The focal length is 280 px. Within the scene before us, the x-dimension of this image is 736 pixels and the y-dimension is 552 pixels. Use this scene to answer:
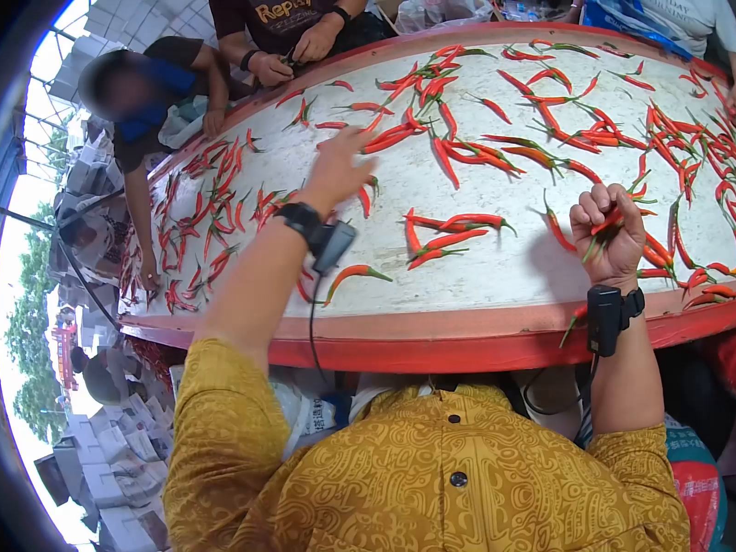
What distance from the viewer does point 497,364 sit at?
30.4 centimetres

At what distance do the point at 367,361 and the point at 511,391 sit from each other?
0.227m

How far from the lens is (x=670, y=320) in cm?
20.6

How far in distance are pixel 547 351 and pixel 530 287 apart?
0.087m

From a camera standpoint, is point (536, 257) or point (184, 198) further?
point (184, 198)

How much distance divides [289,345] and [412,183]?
1.023ft

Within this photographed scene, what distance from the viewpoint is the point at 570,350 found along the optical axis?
0.268 meters

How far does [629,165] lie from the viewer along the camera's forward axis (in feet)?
0.892

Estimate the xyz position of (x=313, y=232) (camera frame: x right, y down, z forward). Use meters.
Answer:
(-0.065, -0.051, 0.328)

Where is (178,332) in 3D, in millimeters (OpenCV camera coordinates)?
(-481, 135, 587)

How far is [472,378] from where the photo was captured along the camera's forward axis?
0.389 metres

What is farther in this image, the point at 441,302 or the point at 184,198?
the point at 184,198

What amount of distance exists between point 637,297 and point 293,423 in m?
0.624

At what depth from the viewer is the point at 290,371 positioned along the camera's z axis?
0.620 metres

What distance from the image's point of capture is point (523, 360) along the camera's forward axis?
29.2 centimetres

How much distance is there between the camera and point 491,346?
0.308 meters

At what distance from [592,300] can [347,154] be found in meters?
0.341

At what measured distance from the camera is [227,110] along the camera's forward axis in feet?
2.318

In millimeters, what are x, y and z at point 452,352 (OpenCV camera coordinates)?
(103, 94, 328)

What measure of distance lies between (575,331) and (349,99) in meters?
0.569
